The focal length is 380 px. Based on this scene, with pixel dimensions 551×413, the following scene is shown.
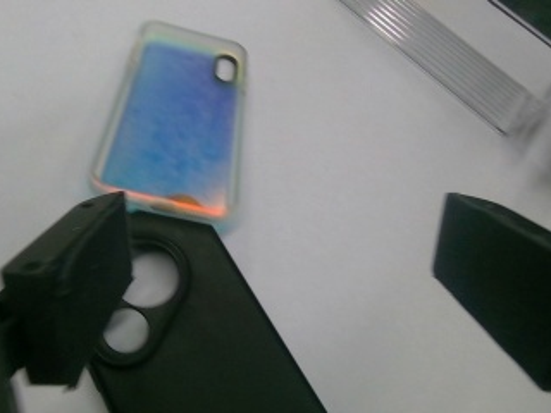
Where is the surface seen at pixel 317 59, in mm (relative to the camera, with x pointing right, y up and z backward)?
(33, 118, -302)

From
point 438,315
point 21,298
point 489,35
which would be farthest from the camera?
point 489,35

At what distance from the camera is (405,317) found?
0.715 feet

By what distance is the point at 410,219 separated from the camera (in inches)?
10.06

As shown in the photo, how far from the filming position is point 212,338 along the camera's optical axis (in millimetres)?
163

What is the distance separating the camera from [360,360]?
19.6cm

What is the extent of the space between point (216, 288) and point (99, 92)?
0.455ft

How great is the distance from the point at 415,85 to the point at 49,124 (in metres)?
0.286

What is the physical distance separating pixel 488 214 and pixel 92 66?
22.8 cm

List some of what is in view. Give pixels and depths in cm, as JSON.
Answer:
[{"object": "black case", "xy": [207, 343], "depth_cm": 16.1}, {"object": "ribbed tray", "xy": [464, 59], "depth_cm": 37.9}, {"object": "iridescent case", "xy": [176, 121], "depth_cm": 22.3}]

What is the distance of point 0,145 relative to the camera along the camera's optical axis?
0.178 meters

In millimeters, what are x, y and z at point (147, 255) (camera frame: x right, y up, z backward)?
(-62, -24, -176)

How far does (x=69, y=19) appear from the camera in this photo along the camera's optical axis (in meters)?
0.234

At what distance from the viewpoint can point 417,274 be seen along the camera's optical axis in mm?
236

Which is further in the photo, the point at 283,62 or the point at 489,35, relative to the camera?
the point at 489,35

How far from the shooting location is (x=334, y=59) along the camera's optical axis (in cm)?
31.1

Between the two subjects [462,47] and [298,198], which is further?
[462,47]

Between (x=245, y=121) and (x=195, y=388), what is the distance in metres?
0.162
